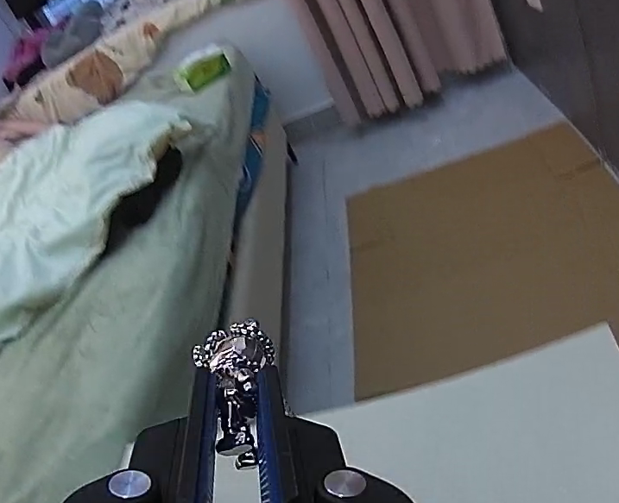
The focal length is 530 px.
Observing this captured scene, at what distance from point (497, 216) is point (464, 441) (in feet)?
3.046

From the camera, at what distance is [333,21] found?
1532 mm

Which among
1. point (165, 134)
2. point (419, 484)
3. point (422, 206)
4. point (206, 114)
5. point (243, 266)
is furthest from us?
point (422, 206)

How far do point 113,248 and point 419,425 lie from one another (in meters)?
0.649

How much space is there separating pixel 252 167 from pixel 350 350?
482mm

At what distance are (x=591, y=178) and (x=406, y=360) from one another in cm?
63.4

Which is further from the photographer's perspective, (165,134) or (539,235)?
(539,235)

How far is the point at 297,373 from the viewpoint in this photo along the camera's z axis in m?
1.107

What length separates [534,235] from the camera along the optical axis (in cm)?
110.1

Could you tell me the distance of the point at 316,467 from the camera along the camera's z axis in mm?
86

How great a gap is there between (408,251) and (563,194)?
40.1 centimetres

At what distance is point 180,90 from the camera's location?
54.77 inches

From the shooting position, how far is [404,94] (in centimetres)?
166.1

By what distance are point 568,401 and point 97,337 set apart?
1.897 feet

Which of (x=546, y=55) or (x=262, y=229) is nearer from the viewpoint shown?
(x=262, y=229)

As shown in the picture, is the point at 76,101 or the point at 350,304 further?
the point at 76,101

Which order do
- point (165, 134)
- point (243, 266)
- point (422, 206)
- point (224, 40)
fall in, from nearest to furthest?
point (165, 134) < point (243, 266) < point (422, 206) < point (224, 40)

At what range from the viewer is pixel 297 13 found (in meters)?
1.527

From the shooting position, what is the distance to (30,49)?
7.446 feet

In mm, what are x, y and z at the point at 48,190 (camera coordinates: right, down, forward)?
(-634, -152, 1184)

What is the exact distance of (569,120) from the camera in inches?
51.87

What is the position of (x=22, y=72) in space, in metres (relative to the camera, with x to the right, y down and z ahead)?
(-1.342, -0.863, 2.157)

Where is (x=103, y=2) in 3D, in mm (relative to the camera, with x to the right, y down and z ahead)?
(-1015, -1285, 2350)
